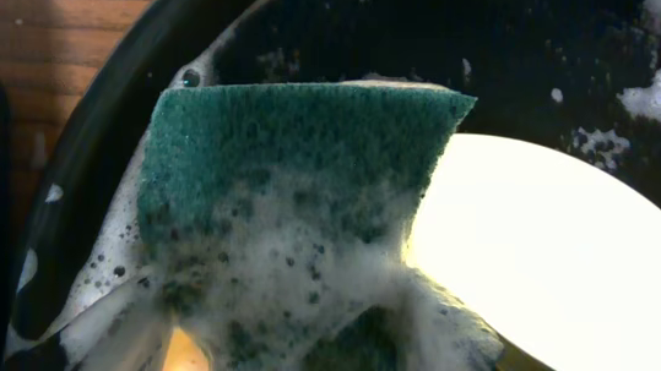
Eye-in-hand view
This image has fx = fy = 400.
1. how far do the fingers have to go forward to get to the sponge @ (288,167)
13 millimetres
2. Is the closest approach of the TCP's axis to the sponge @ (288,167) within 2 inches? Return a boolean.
true
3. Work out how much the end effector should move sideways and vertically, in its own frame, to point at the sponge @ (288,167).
right 2 millimetres, up 27 millimetres
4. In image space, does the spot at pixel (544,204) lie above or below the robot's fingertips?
above
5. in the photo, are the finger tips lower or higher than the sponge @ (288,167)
lower
